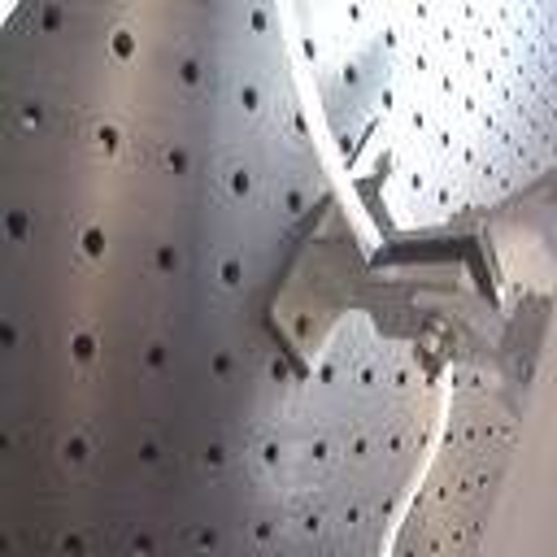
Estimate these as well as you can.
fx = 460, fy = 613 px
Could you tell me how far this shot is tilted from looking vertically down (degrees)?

35

